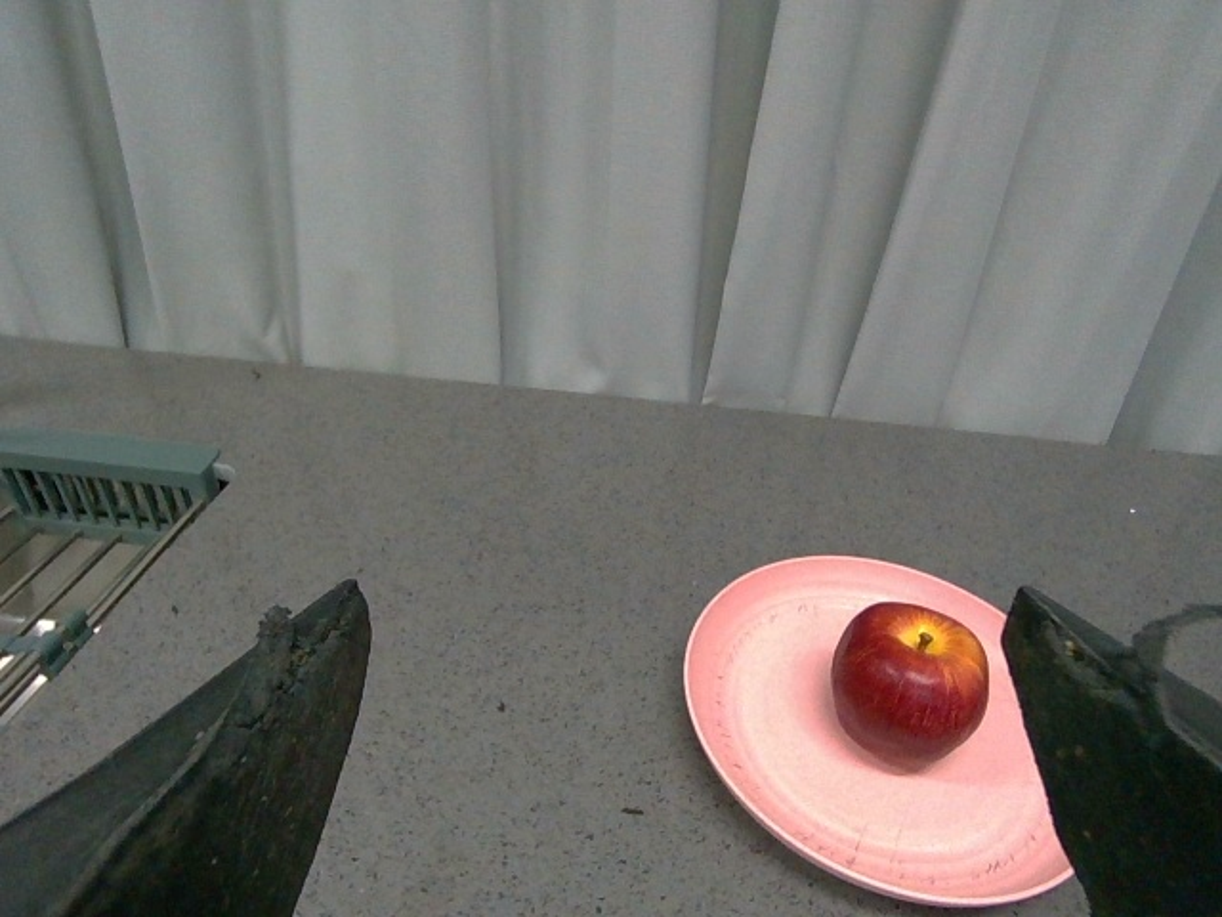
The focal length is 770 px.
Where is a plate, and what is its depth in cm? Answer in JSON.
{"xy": [785, 746], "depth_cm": 41.5}
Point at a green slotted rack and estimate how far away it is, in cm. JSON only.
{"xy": [96, 488], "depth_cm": 63.5}
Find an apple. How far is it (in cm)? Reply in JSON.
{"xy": [911, 677], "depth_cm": 37.4}
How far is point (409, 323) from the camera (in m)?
0.736
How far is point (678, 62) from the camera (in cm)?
58.7
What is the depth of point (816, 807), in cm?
38.7
